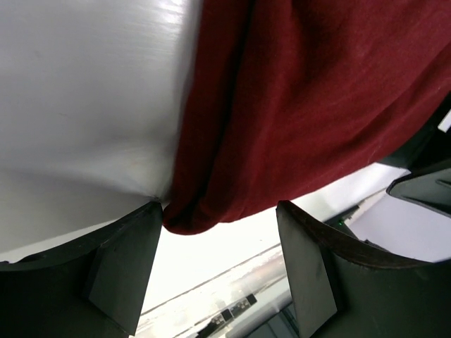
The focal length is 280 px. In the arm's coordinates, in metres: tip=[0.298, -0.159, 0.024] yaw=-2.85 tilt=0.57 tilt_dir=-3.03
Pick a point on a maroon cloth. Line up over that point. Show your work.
Maroon cloth: at (309, 89)
Where the gripper would land: (216, 202)
Error right in the image ≈ 0.047 m
Error up in the image ≈ 0.056 m
Image right, in the arm's axes = (cos(yaw), sin(yaw)) = (cos(-2.85), sin(-2.85)) = (-0.958, -0.287)
Image up, in the arm's axes = (-sin(yaw), cos(yaw)) = (0.287, -0.958)
Move = error right × image right + error up × image up = 0.047 × (-0.958, -0.287) + 0.056 × (0.287, -0.958) = (-0.029, -0.067) m
Target = tip + move = (0.298, -0.159) + (-0.029, -0.067) = (0.269, -0.226) m
Length of the move = √((-0.029)² + (-0.067)²) = 0.073 m
Already lined up (within 0.02 m)? 0.073 ≥ 0.02, so no
